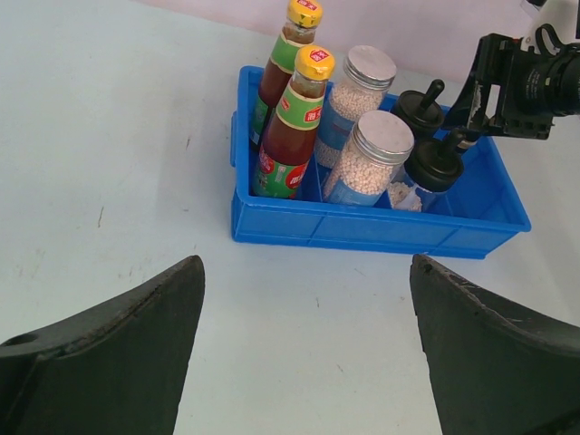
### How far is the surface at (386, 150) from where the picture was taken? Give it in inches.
About 13 inches

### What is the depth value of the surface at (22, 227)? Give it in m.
About 0.38 meters

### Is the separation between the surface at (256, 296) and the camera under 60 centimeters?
Yes

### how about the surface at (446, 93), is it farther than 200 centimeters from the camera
No

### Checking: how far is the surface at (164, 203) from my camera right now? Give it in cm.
About 43 centimeters

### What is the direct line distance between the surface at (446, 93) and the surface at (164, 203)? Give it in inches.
About 22 inches

